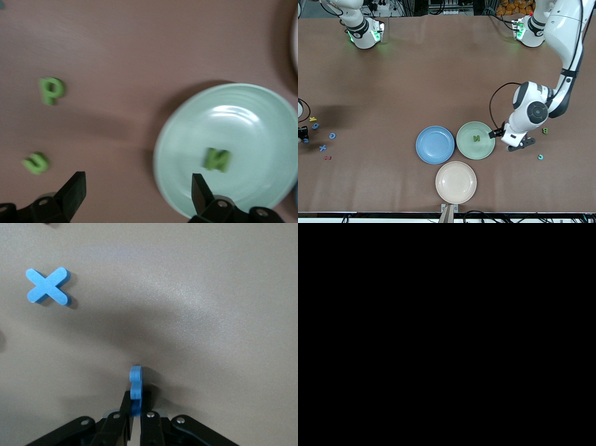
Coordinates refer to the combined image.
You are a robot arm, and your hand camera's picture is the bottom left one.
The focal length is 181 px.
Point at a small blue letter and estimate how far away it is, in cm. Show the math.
Pixel: (135, 378)
Opposite edges: (135, 365), (135, 416)
Span in pixels = 416 - 365 = 51 px
Actual span ≈ 3.8 cm
Distance = focal length × actual span / span in pixels = 181 × 3.8 / 51 = 13.5 cm
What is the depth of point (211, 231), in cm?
13.7
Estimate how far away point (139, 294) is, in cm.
14.4
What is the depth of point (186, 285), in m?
0.143
